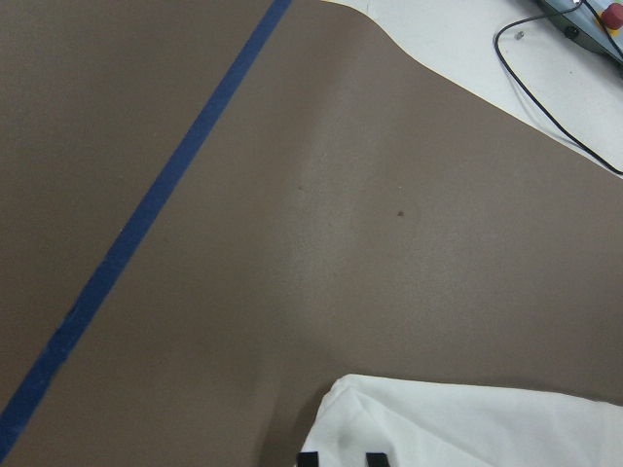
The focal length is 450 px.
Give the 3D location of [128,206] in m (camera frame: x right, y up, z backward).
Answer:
(-0.088, 0.014, -0.217)

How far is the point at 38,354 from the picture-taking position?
7.25 inches

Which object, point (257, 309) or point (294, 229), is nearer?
point (257, 309)

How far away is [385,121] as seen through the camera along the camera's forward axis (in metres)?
0.28

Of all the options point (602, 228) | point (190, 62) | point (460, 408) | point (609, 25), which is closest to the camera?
point (460, 408)

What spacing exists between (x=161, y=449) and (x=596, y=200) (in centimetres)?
31.2

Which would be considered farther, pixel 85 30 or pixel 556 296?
pixel 556 296

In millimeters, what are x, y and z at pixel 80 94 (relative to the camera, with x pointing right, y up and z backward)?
(-118, 72, -230)

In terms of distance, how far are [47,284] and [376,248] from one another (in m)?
0.16

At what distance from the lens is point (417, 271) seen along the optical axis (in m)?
0.25

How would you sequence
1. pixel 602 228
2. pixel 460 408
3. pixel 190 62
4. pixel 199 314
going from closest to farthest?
pixel 199 314 < pixel 460 408 < pixel 190 62 < pixel 602 228

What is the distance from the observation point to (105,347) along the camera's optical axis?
192mm

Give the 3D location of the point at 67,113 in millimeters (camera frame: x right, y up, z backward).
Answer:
(-121, 61, -224)

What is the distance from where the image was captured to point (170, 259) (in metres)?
0.21

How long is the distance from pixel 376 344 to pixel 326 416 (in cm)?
4.4

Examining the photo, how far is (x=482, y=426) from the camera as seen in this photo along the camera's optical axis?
0.23 metres

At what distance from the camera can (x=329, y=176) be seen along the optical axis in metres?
0.26

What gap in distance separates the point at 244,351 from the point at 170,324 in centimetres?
3.6

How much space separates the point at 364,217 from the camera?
254 millimetres

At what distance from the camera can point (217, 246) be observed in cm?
22.3

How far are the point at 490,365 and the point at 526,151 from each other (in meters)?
0.15

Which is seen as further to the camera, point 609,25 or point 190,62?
point 609,25

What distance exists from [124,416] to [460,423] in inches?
6.23
